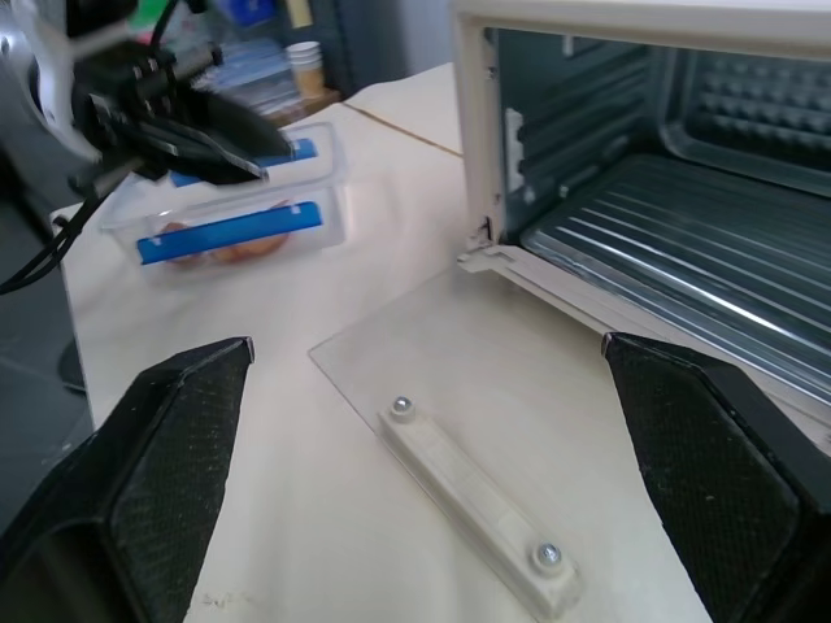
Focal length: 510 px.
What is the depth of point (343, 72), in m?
0.972
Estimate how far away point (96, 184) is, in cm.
25.8
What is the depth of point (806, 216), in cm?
31.3
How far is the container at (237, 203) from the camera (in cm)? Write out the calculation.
Physical size ≈ 18.6 cm
Edge pixels: (108, 232), (339, 181)
Size in the image = √((339 − 108)² + (232 − 181)²) = 237 px
Distance from the camera = focal length × physical size / size in the image = 510 × 18.6 / 237 = 40.0 cm
